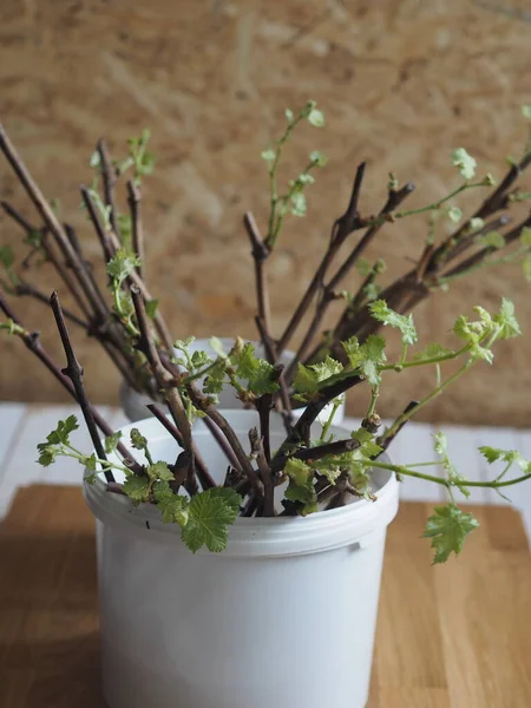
Say the depth of the white plastic bucket at column 225, row 397. Measure in meters.
=> 1.45 m
Figure out the length of the white plastic bucket at column 225, row 397. Measure in meters.
=> 0.20 m
What distance separates the bare brown stem at column 78, row 382 from the white plastic bucket at column 225, row 397 in meters?
=> 0.35 m
